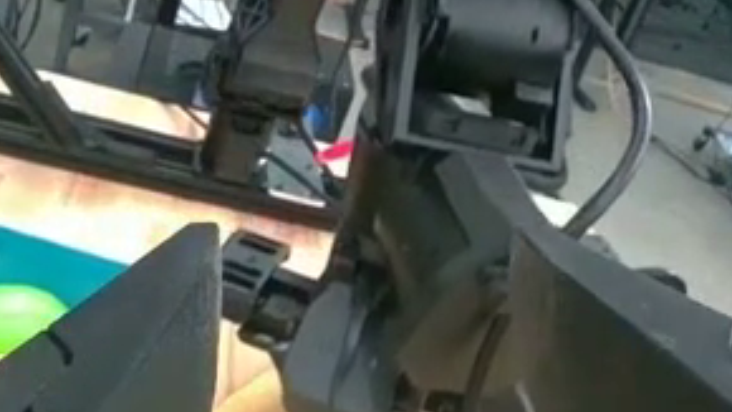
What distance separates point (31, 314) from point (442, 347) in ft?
0.764

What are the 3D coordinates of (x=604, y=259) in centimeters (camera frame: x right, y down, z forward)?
(2.7, 0.6, 9.6)

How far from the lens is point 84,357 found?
0.069 metres

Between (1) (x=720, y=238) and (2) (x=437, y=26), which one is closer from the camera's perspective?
(2) (x=437, y=26)

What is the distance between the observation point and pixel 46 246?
1.502 feet

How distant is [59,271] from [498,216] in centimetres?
27.8

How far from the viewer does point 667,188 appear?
3820mm

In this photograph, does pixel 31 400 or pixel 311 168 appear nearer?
pixel 31 400

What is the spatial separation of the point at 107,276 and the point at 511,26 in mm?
269

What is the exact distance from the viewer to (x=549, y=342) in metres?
0.098

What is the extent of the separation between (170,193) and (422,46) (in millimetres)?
408

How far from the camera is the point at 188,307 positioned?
83 mm

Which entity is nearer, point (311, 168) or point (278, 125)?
point (278, 125)

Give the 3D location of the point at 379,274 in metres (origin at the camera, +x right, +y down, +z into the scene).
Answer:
(0.006, 0.030, 0.375)

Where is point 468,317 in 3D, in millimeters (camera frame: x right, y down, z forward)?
(35, 38, 296)

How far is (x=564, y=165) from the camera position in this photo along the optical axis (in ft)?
1.138

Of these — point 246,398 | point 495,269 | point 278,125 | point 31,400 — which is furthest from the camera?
point 278,125

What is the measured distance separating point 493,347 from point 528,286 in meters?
0.207

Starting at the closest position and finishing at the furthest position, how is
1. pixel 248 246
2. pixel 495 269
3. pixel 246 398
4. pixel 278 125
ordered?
pixel 495 269, pixel 248 246, pixel 246 398, pixel 278 125

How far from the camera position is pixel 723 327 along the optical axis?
0.080 metres

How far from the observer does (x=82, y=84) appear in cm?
79.2

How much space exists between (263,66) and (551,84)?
1.076 feet

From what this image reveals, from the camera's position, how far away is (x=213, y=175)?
0.691m
